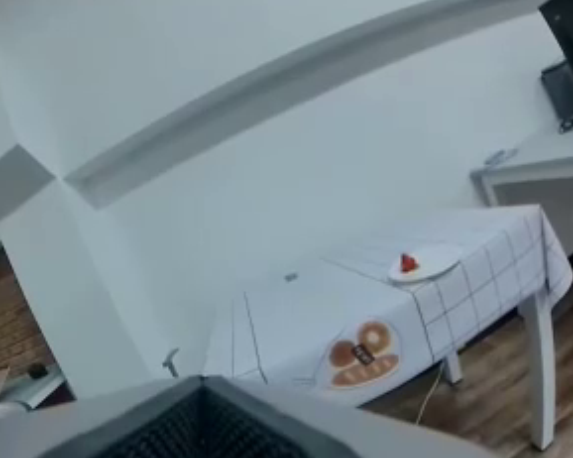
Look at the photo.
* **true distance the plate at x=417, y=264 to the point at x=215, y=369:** 0.469 metres
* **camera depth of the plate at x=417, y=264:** 0.632 metres
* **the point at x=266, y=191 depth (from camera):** 1.127 metres
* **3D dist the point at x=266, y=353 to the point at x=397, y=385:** 0.256 metres
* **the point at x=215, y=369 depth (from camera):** 0.562 metres
